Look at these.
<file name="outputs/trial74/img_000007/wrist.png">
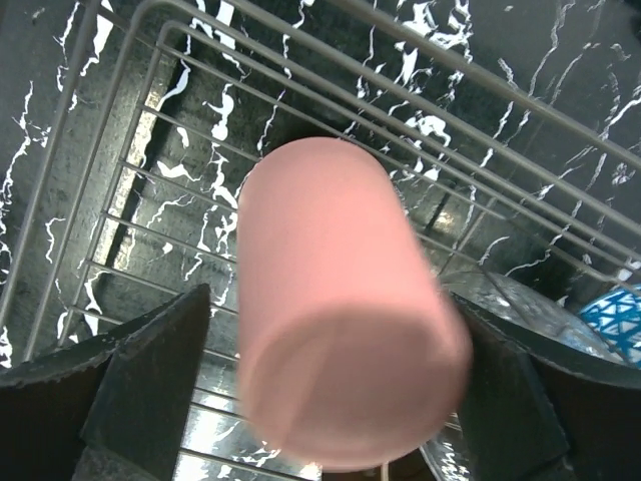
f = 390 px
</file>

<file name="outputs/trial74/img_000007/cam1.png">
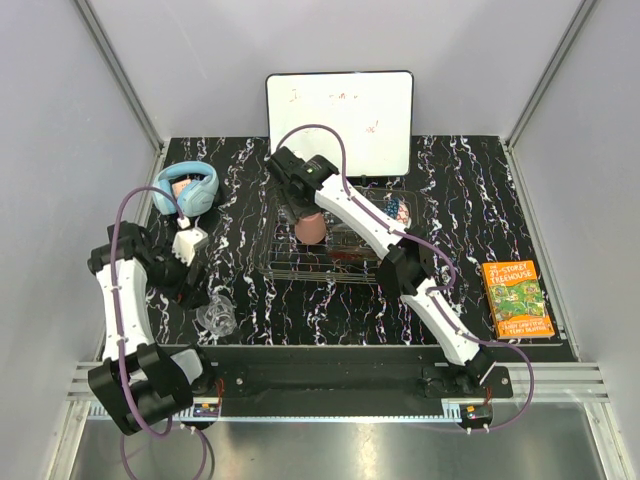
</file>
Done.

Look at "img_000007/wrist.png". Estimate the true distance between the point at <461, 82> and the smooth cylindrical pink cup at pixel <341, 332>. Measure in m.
0.191

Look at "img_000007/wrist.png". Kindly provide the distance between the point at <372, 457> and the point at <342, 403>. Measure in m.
0.022

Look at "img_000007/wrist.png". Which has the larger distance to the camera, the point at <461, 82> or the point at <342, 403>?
point at <461, 82>

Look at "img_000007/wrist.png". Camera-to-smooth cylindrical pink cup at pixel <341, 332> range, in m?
0.090

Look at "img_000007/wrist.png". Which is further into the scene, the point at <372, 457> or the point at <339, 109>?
point at <339, 109>

